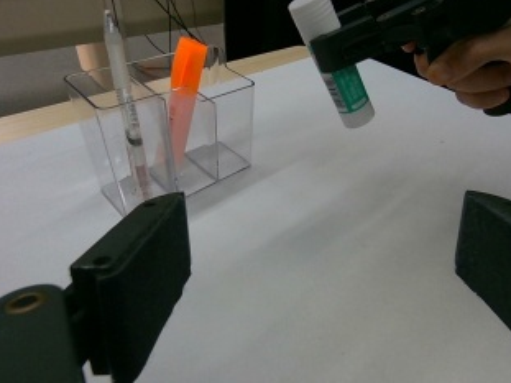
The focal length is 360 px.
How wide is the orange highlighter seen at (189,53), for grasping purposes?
20 millimetres
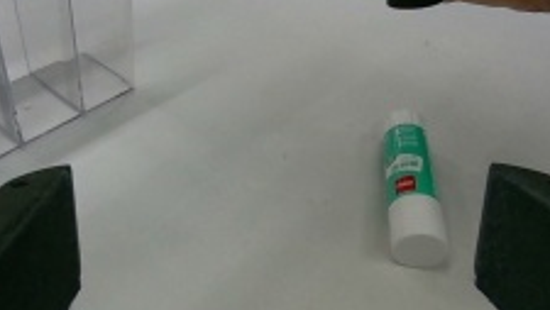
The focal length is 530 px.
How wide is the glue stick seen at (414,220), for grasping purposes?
22 millimetres
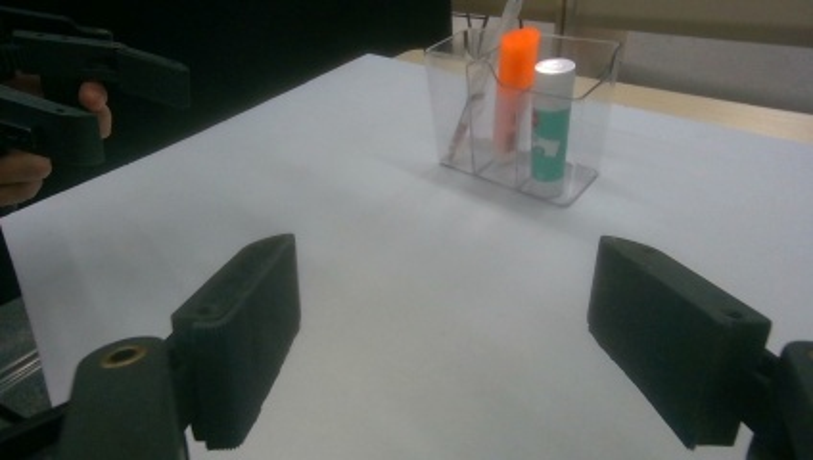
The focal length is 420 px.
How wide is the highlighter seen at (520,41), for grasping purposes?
22 millimetres
